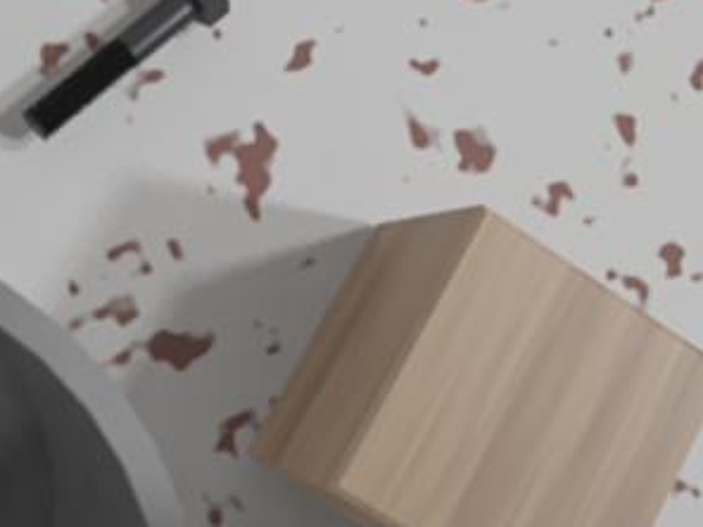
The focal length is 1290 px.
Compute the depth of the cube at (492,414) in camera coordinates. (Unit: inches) That's 6.6 inches.
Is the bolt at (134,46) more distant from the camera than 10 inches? No.
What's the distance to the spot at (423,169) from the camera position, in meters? Roughly 0.210 meters from the viewpoint.
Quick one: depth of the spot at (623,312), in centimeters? The camera is 17.4 centimeters from the spot at (623,312).
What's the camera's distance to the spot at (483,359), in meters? Roughly 0.167 meters from the viewpoint.
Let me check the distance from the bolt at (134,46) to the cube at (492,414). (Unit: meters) My estimate is 0.074 meters.
